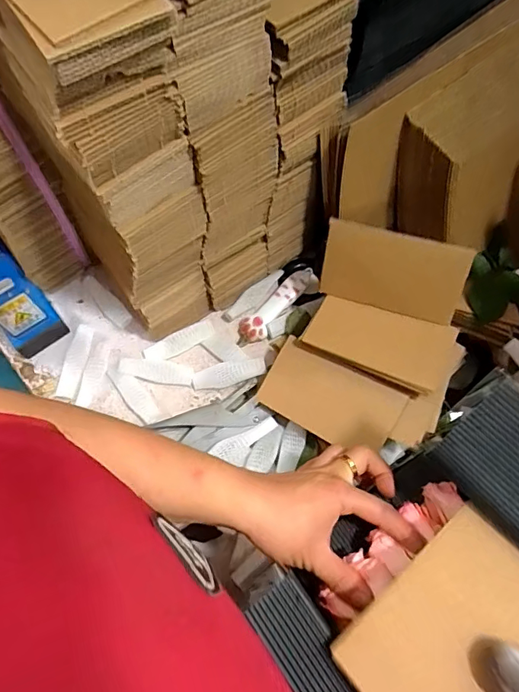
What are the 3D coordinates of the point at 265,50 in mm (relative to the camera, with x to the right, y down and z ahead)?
(5, -215, 337)

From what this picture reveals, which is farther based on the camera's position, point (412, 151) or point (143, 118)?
point (412, 151)

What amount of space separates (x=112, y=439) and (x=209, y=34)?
28.1 centimetres

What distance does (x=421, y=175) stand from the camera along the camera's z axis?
1.586 ft

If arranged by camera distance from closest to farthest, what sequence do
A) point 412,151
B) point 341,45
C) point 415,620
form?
point 415,620, point 341,45, point 412,151

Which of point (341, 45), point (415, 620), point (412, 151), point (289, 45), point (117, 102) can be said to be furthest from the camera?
point (412, 151)

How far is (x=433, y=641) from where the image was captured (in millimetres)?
269

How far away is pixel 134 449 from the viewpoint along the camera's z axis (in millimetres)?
320

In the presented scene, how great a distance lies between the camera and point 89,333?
1.791 ft

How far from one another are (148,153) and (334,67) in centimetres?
18.9

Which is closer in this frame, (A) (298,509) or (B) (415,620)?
(B) (415,620)

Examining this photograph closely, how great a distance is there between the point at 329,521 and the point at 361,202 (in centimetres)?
35.3

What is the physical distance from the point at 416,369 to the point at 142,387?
0.307m

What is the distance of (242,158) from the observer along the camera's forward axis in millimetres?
397

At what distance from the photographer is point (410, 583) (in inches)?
11.24

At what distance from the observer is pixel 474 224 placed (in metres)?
0.508

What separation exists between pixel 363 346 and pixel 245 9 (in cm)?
31.7

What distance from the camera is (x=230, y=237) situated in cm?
47.6

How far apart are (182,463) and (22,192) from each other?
320 millimetres

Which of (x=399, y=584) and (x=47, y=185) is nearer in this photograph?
(x=399, y=584)

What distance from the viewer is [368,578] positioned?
0.325 meters

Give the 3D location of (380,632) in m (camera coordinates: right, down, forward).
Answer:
(0.071, 0.167, 0.269)

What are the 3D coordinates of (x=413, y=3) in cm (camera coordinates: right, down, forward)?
(13.2, -29.5, 39.8)
